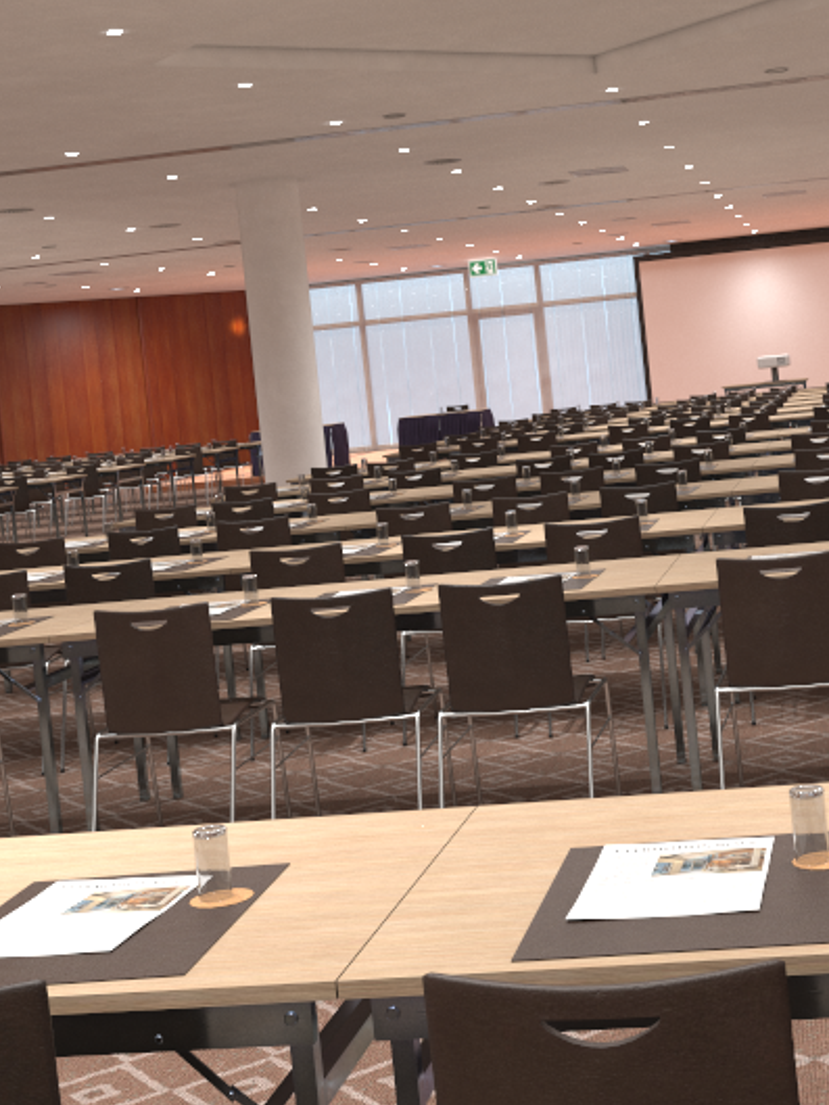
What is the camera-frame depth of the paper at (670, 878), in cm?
287.4
